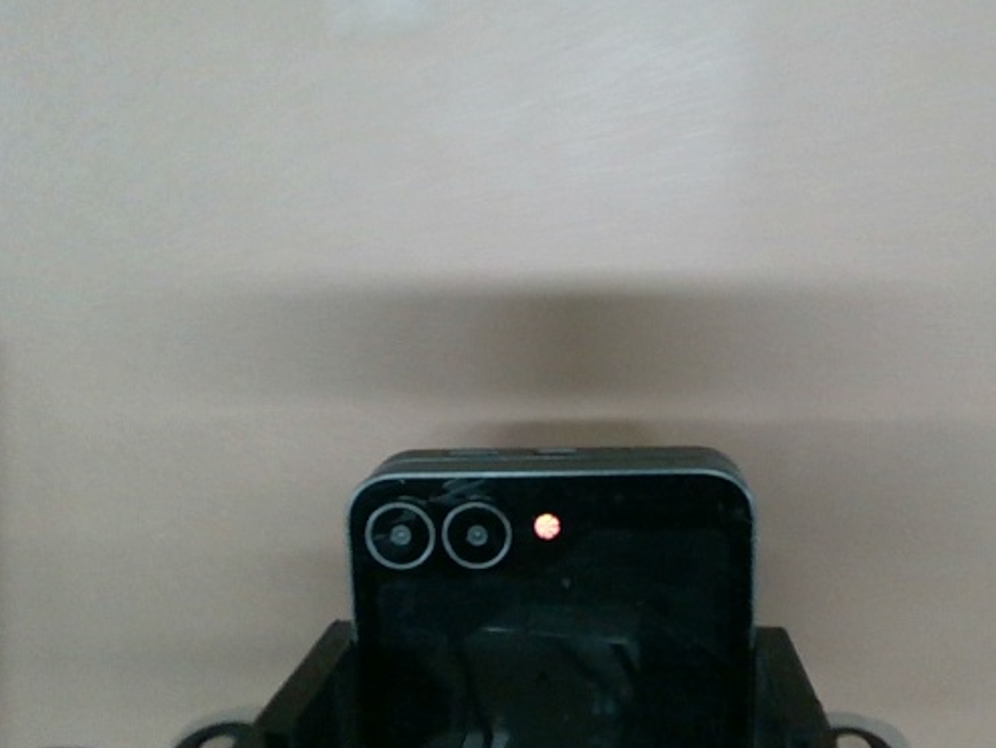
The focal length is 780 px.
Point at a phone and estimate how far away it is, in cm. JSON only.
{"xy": [553, 597], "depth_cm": 13.3}
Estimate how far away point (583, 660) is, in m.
0.134
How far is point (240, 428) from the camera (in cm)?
20.0
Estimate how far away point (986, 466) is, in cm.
20.5
